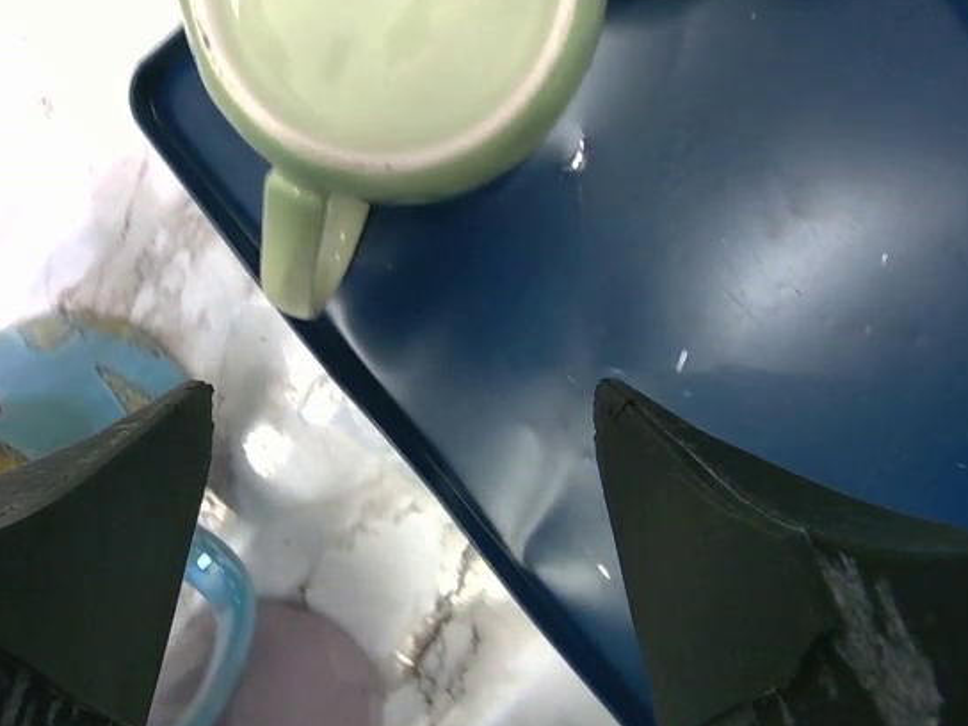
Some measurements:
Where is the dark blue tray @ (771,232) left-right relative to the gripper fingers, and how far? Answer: right: 0.110m
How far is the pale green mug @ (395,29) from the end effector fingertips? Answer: 0.074m
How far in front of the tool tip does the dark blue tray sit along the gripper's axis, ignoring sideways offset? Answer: 0.072m
